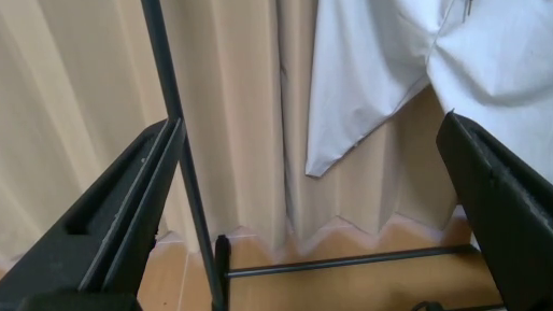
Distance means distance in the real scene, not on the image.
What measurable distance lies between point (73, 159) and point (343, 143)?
0.617 m

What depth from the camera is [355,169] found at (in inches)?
33.68

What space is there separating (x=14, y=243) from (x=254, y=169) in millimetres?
685

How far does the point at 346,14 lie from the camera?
0.587 m

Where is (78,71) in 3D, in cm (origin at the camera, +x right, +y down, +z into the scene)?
(-36.8, -15.7, 65.1)

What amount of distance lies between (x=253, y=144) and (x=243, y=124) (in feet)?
0.170

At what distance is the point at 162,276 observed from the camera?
93.9 centimetres

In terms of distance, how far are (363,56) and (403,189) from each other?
43.4cm

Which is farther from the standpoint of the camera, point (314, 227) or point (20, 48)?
point (314, 227)

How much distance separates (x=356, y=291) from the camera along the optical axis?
863 mm

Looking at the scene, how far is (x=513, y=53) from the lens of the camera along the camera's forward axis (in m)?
0.448

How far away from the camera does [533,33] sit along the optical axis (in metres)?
0.430

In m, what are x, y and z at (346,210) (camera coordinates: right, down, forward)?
(0.192, 0.148, 0.959)

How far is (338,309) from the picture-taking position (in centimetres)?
83.3

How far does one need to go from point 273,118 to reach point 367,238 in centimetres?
47.0

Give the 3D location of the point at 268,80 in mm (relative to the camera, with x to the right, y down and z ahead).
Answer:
(-15, -146, 672)

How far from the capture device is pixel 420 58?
1.735 feet

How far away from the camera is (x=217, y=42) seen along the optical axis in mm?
698

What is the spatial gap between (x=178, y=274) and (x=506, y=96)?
2.753 ft

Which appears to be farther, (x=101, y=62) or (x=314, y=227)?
(x=314, y=227)

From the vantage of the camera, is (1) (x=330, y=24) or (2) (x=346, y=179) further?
(2) (x=346, y=179)
